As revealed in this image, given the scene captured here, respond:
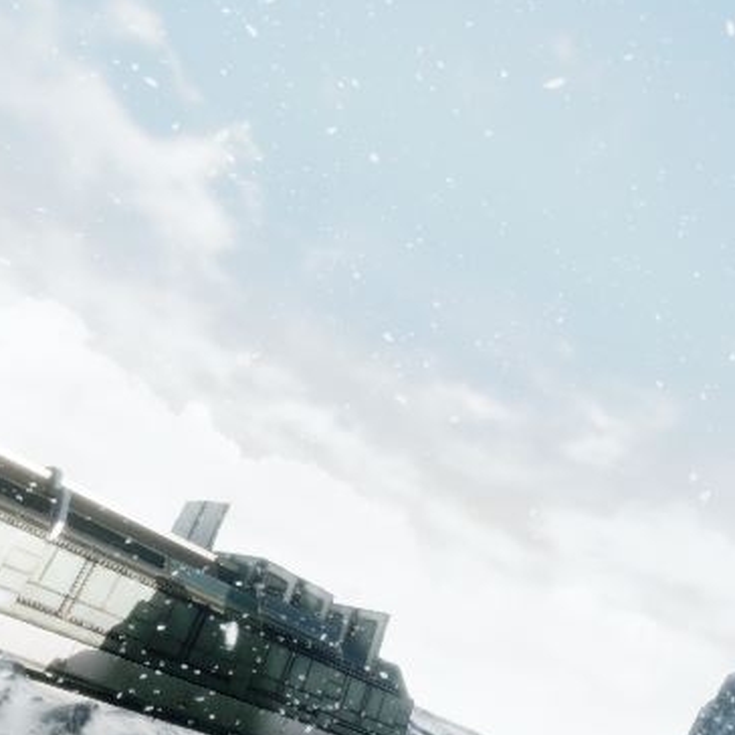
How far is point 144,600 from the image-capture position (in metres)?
17.9

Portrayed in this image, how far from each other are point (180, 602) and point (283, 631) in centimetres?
338

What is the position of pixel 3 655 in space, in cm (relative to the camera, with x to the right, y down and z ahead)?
(-734, 582, 1382)

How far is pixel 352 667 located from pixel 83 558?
10413 millimetres

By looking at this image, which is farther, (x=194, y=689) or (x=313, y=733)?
(x=313, y=733)

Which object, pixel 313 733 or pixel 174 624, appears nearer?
pixel 174 624

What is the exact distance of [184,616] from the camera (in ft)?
61.1

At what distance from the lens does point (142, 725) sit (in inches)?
607

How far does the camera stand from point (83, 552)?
17040 mm

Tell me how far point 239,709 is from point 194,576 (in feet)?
13.0

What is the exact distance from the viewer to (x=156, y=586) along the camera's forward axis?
18.2 metres

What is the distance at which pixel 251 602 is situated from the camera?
21138mm

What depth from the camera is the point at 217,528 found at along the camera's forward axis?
25918 millimetres

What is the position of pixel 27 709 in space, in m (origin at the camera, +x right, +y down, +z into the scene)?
(-6.21, 6.29, 12.56)

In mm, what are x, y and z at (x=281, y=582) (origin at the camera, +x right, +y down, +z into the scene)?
(-2912, 7496, 23158)

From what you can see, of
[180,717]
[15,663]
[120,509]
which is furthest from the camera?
[120,509]

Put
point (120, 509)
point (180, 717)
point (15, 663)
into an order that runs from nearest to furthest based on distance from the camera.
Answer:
point (15, 663), point (180, 717), point (120, 509)

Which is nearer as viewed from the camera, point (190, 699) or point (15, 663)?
point (15, 663)

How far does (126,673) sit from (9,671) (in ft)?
15.1

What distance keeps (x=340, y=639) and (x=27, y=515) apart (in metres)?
11.8

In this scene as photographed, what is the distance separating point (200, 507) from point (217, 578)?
6360 millimetres

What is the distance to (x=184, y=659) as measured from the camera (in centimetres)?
1848

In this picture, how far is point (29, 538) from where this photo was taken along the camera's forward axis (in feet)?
53.4
